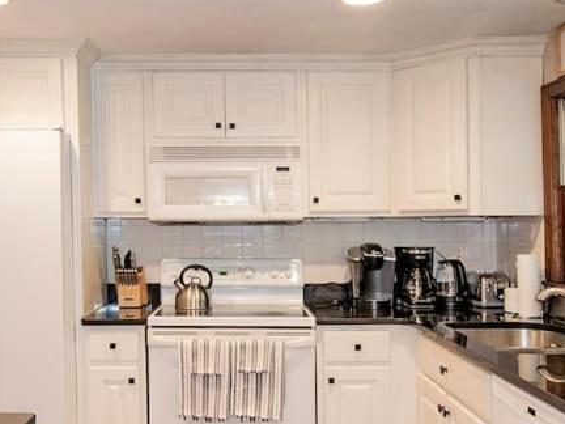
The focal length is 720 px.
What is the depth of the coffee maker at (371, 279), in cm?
369.5
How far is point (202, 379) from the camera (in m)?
3.229
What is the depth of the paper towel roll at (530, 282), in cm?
313.1
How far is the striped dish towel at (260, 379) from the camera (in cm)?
321.7
